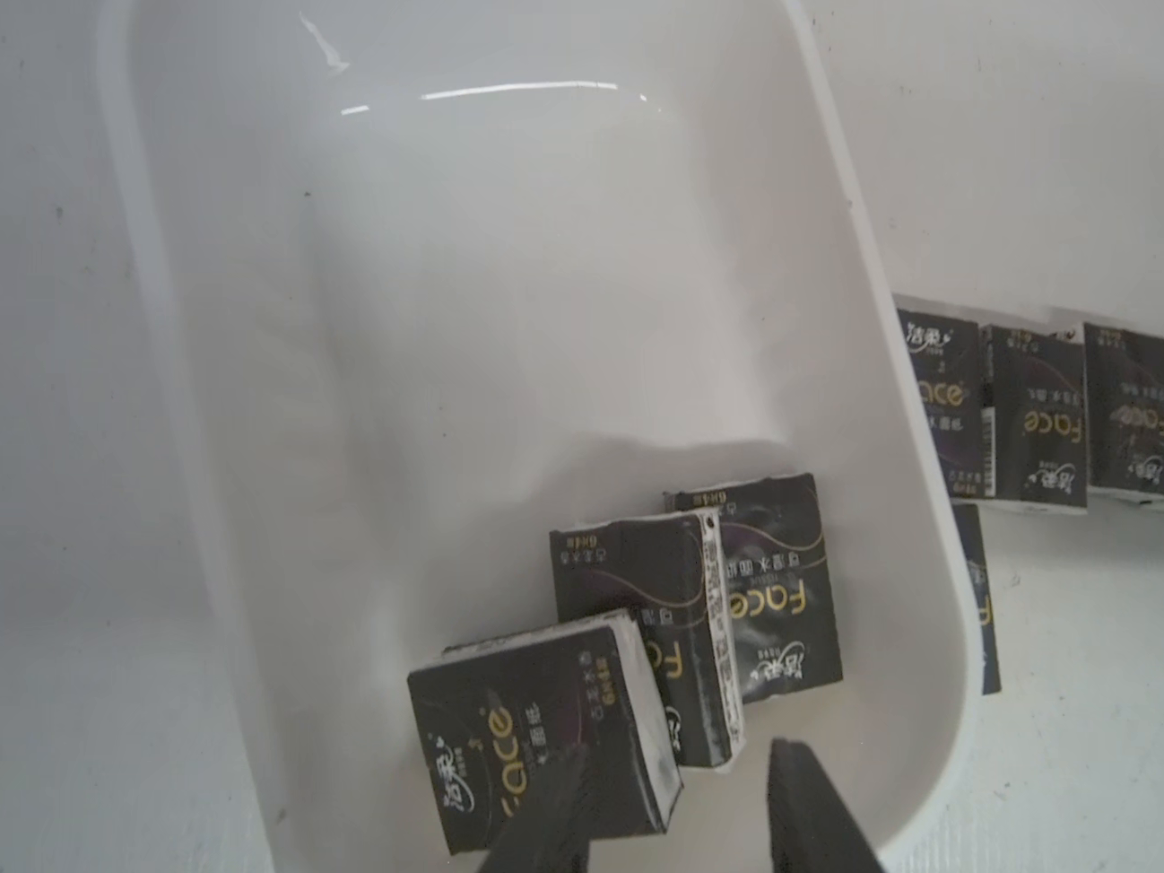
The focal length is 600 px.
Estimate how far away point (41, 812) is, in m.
0.153
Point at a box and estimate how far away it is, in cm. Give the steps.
Location: (525, 696)
Edges: (427, 769), (662, 716)
Apparent size = sqrt((662 - 427)**2 + (769 - 716)**2) = 241 px
Physical size ~ 6.6 cm
Distance = focal length * physical size / apparent size = 600 * 6.6 / 241 = 16.4 cm
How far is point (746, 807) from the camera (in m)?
0.197
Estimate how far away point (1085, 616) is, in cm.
25.1
